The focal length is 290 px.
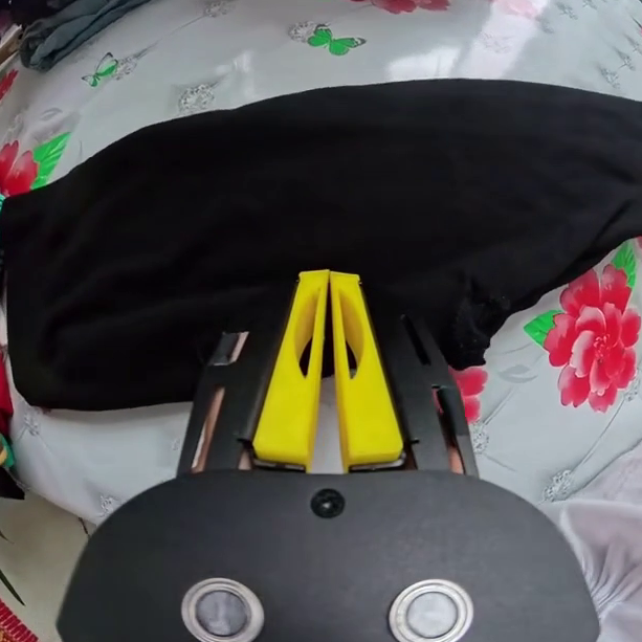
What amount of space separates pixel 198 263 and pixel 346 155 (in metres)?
0.145

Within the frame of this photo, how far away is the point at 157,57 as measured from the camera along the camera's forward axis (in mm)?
217

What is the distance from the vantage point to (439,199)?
20.5cm

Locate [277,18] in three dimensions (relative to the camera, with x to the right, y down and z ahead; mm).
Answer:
(-55, -331, 212)

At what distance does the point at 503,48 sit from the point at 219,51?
0.331m

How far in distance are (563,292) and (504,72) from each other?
247 millimetres

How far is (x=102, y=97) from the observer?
221 mm

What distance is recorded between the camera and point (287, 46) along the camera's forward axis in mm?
214

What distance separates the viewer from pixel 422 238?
0.682ft

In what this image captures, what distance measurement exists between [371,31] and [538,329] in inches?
13.63

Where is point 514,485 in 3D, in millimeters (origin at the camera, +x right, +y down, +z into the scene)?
(178, 163, 221)

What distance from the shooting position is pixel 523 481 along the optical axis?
0.724 ft

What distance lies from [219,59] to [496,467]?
484 mm

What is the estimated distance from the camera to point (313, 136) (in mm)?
201

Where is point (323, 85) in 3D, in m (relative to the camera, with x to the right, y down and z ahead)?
(0.000, -0.216, 0.216)

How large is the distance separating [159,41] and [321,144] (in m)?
0.275

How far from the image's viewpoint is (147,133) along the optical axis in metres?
0.195

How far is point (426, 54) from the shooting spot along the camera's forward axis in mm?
209
